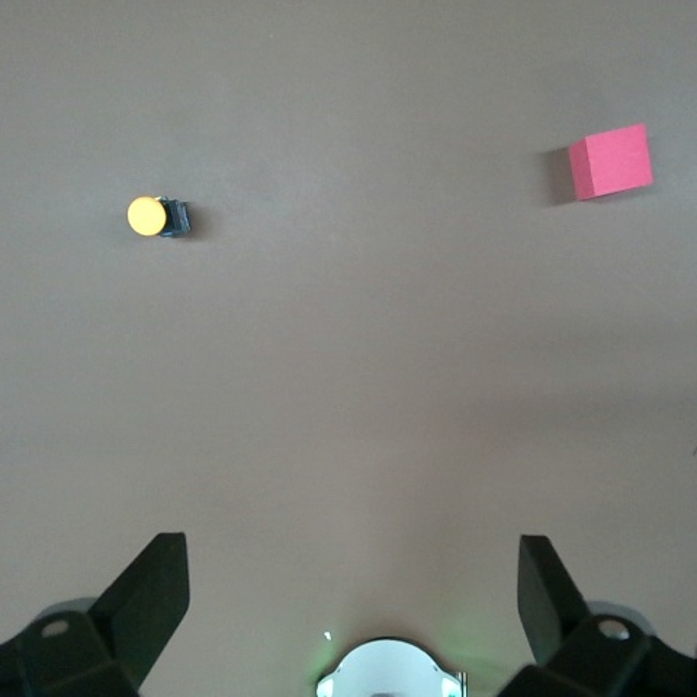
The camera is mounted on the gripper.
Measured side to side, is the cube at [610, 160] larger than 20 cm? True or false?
False.

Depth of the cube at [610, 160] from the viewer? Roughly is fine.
0.56 m.

